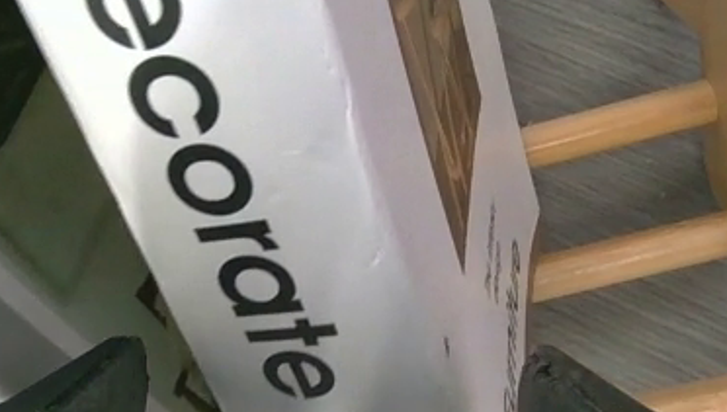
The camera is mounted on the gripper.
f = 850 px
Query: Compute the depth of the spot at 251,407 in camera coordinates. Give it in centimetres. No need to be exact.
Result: 14cm
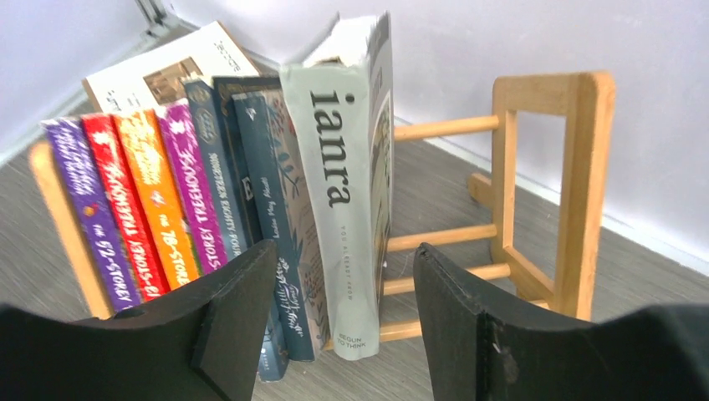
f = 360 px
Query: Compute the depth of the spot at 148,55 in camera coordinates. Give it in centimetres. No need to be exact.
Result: 54cm
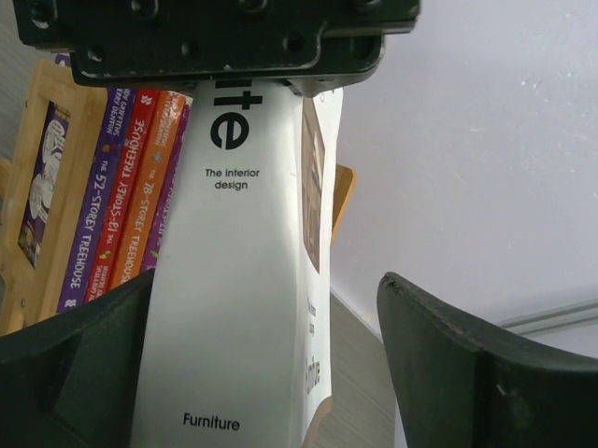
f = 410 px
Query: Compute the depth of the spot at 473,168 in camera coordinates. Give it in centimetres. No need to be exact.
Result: 63cm
